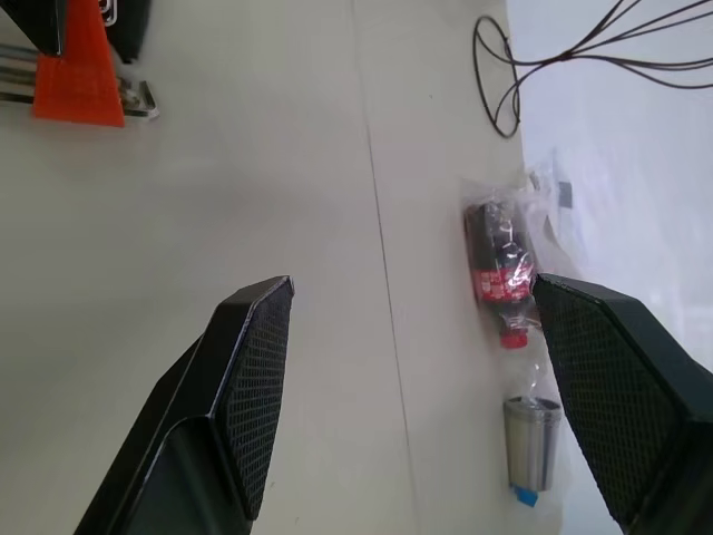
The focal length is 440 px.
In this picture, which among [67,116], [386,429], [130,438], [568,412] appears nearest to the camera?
[130,438]

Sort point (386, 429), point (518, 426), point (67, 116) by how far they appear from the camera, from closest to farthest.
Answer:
point (67, 116)
point (386, 429)
point (518, 426)

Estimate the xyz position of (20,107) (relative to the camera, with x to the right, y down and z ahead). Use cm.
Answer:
(-11.9, -5.7, 15.7)

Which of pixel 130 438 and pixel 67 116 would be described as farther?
pixel 67 116

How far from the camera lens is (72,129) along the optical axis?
0.559ft

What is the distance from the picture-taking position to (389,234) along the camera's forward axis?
0.358 metres

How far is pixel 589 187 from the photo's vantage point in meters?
0.690

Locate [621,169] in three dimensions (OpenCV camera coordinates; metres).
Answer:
(0.406, -0.144, 0.658)

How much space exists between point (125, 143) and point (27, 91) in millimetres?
37

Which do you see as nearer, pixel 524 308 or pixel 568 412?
pixel 568 412

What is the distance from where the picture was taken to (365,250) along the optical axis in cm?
33.0

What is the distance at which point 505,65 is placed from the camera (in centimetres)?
64.3

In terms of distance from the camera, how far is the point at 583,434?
79mm

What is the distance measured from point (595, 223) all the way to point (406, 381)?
20.05 inches

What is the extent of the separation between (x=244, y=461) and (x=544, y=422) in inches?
18.54

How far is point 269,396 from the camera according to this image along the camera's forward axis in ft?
0.264

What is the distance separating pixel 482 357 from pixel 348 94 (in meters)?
0.308

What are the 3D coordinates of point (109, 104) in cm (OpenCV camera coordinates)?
(-9.2, -6.2, 16.7)

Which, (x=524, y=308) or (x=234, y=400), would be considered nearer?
(x=234, y=400)

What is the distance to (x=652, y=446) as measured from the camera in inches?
2.44

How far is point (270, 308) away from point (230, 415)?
0.027 metres

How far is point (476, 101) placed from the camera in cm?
55.5

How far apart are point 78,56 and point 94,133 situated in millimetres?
35
